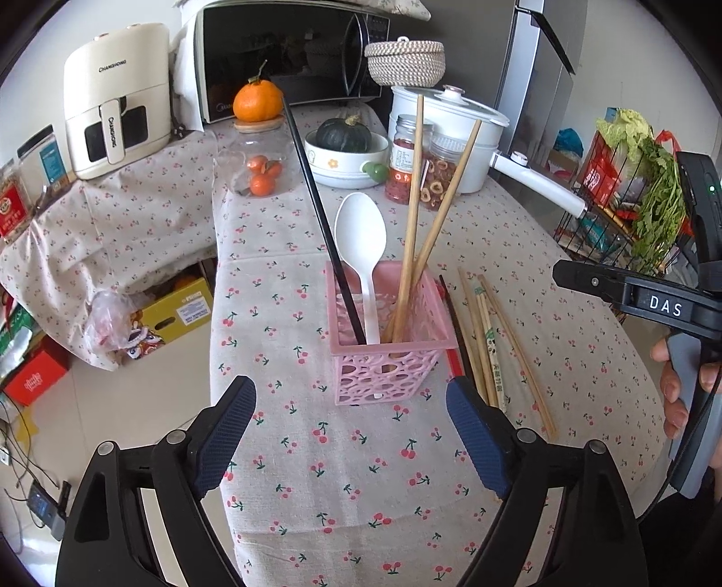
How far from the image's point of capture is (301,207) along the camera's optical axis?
40.8cm

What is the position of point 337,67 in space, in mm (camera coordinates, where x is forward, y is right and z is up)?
(460, -35, 544)

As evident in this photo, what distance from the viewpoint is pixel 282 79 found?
41.0 cm

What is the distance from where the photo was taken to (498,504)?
0.171 meters

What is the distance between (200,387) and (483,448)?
1.989 ft

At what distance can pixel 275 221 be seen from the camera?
0.383 m

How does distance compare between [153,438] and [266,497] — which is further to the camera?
[153,438]

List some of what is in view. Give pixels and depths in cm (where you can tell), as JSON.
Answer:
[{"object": "black chopstick", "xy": [315, 198], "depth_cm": 17.7}, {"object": "air fryer", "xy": [112, 95]}, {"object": "microwave", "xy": [279, 53]}, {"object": "cherry-print table", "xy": [343, 487], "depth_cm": 18.4}, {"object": "white spoon", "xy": [361, 230], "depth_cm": 18.7}, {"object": "pink perforated holder", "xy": [387, 342]}]

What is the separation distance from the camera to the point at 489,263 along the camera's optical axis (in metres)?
0.375

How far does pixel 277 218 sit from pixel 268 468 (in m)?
0.329

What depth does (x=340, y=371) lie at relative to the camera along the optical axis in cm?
17.7

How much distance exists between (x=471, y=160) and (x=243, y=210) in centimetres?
39.9

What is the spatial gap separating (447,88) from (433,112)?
11.0 cm

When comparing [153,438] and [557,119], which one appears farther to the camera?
[557,119]

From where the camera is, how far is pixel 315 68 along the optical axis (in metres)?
0.433

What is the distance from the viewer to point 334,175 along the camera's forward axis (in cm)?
42.0

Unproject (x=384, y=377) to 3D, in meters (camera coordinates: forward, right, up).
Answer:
(0.194, 0.023, -0.052)

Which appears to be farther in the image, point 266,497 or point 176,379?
point 176,379
